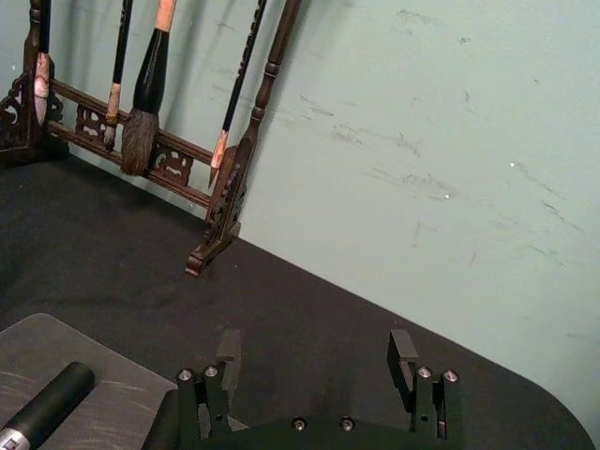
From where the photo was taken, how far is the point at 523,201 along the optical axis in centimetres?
34.9

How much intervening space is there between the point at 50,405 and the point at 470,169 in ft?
1.218

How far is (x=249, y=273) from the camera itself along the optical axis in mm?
399

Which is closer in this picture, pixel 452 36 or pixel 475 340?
pixel 452 36

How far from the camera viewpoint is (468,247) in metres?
0.379

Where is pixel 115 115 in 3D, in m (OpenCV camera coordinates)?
(-0.183, -0.110, 0.369)

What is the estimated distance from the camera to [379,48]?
339 millimetres

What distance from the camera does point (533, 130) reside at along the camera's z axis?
326 millimetres

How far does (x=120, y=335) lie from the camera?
277mm

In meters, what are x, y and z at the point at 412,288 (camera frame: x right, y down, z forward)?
(0.129, 0.071, 0.412)

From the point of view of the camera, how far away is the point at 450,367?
14.94 inches

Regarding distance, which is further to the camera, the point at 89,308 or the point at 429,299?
the point at 429,299

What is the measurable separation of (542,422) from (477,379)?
0.065 meters

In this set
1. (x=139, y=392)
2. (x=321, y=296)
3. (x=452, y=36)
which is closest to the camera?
(x=139, y=392)

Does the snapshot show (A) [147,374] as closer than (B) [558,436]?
Yes

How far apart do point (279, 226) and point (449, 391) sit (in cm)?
31.4

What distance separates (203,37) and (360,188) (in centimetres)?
22.8

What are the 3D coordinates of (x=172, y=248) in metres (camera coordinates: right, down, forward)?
(-0.132, 0.025, 0.390)

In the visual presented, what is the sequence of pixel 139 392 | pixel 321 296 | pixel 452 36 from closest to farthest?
pixel 139 392
pixel 452 36
pixel 321 296

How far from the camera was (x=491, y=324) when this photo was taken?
0.400m

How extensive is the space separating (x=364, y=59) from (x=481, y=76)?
10.5cm

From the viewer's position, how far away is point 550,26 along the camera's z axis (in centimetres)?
29.7

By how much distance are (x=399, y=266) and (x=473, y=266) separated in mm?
75
